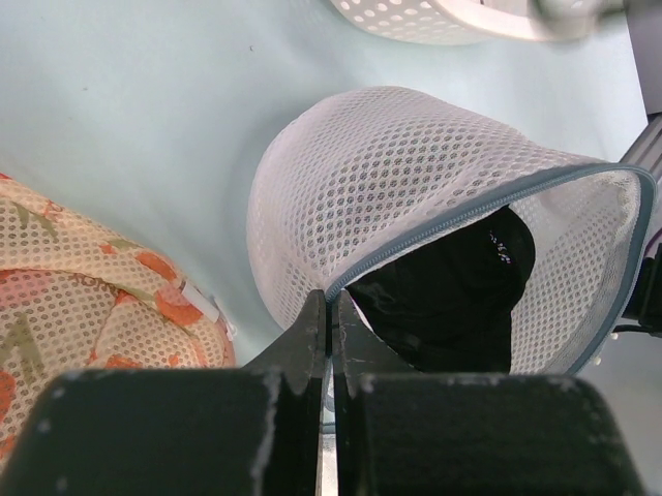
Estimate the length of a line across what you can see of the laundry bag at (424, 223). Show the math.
Actual size ~ 17.2 cm
Endpoints: (251, 190), (638, 265)
Size in pixels = sqrt((638 - 251)**2 + (265 - 190)**2) = 394 px
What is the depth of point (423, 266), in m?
0.212
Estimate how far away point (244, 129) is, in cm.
22.8
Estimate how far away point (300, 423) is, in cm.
4.8
